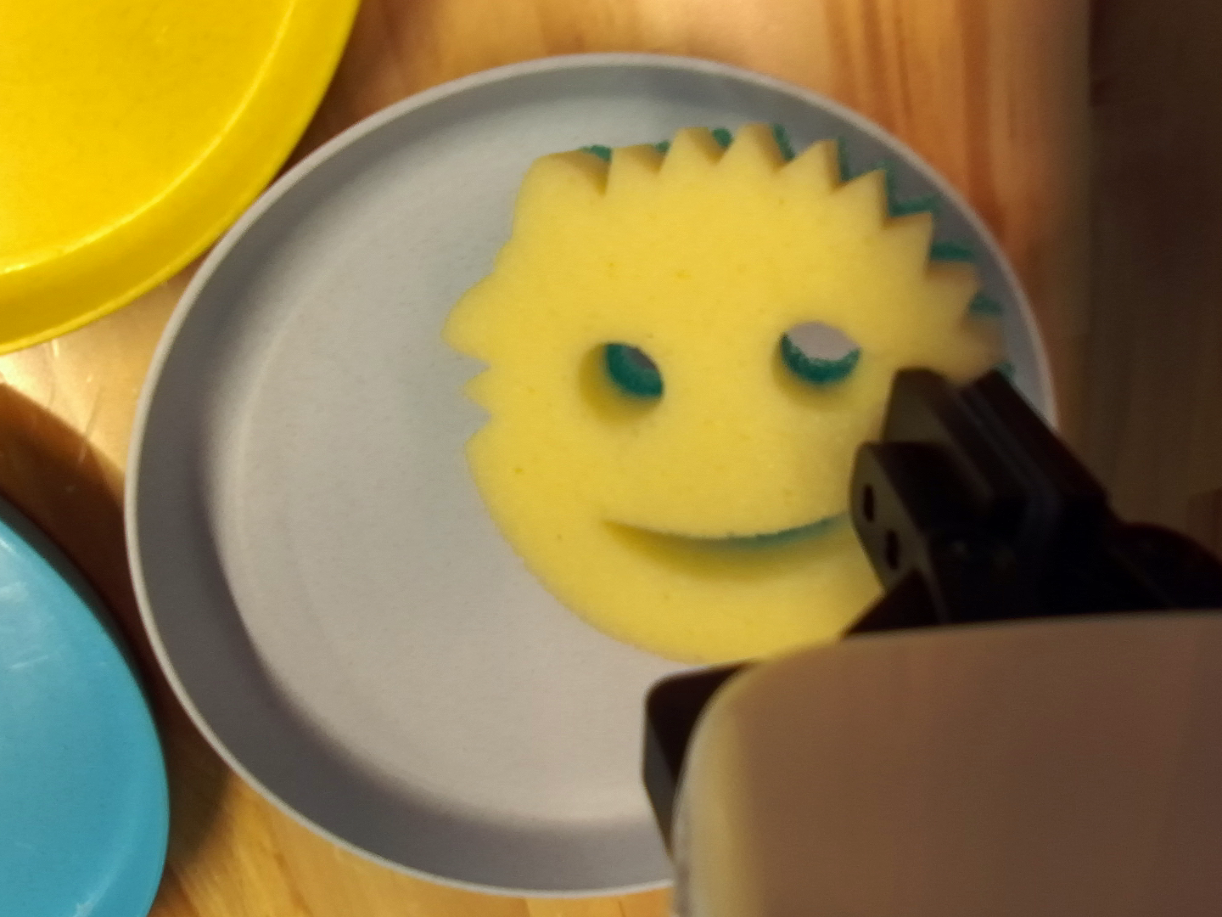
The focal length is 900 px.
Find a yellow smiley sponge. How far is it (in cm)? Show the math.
Pixel: (700, 253)
Edge pixels: (580, 616), (822, 143)
Size in the image = sqrt((822 - 580)^2 + (616 - 143)^2) = 531 px
Actual size ≈ 9.5 cm
Distance from the camera = focal length * actual size / size in the image = 900 * 9.5 / 531 = 16.1 cm
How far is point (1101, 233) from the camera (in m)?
0.26
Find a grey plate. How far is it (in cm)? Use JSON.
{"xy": [400, 689], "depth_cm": 27.7}
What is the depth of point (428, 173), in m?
0.22
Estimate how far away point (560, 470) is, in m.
0.17
